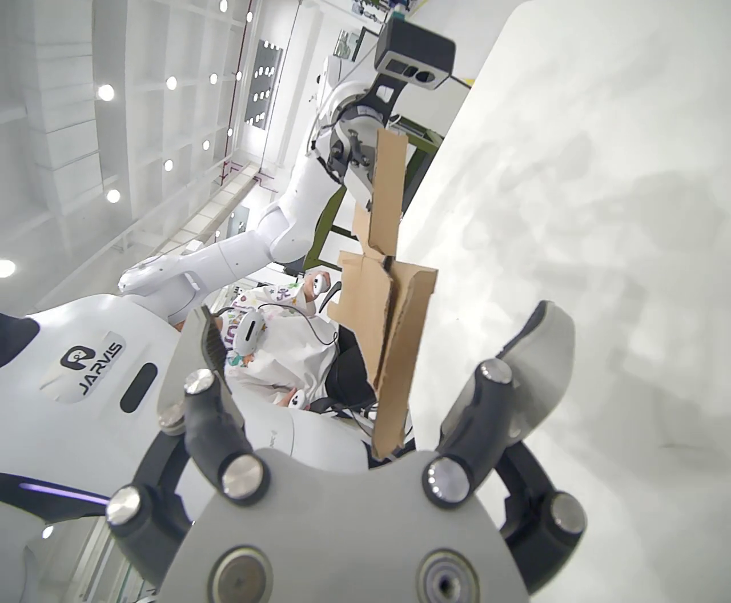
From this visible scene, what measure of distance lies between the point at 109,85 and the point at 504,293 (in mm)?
5434

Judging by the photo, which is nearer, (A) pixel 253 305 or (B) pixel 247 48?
(A) pixel 253 305

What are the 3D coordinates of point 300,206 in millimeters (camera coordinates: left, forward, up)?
(107, 446, 124)

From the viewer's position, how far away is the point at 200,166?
5540 millimetres

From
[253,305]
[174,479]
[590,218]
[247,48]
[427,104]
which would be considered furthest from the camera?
[247,48]

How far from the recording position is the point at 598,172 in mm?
251

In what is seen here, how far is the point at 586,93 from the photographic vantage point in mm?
281

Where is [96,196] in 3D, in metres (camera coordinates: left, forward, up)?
(3.996, 3.721, 1.244)

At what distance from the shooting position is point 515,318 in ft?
0.992

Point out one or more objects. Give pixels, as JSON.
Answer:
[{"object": "carton", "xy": [400, 319]}]

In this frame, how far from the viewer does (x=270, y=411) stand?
486 mm

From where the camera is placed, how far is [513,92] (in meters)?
0.407

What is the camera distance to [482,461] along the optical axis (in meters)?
0.062

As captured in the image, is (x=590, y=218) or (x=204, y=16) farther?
(x=204, y=16)

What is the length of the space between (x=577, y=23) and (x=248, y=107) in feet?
22.220

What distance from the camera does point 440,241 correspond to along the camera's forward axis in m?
0.514

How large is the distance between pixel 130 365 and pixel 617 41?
680mm

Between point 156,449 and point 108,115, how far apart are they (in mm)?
5524
